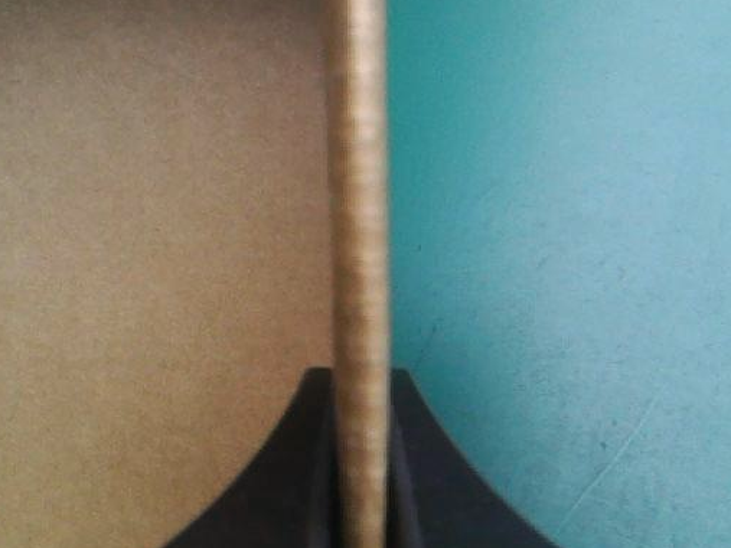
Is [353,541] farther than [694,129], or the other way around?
[694,129]

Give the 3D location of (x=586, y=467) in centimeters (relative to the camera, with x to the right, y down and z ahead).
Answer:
(8.6, 7.5, 28.6)

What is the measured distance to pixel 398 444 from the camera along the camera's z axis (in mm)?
93

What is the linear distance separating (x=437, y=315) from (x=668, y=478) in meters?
0.109

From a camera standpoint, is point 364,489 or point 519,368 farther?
point 519,368

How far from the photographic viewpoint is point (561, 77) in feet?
1.144

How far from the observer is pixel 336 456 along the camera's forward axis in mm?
93

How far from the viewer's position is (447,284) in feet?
1.066

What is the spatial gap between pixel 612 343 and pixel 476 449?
0.071m

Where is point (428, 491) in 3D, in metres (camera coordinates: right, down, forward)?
(0.007, 0.025, 0.084)

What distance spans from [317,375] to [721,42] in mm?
307

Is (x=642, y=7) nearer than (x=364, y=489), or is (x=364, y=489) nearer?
(x=364, y=489)

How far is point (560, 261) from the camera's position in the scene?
0.317 m

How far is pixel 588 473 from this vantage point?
0.286m

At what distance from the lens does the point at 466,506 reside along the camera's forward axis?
0.264 feet

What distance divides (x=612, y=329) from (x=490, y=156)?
99 mm

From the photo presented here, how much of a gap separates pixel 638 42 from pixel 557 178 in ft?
0.269

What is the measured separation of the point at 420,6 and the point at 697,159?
0.539 feet

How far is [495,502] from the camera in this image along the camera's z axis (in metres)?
0.083

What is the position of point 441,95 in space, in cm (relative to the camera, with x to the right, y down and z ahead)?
(3.9, -9.1, 36.1)

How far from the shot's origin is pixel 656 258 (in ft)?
1.009
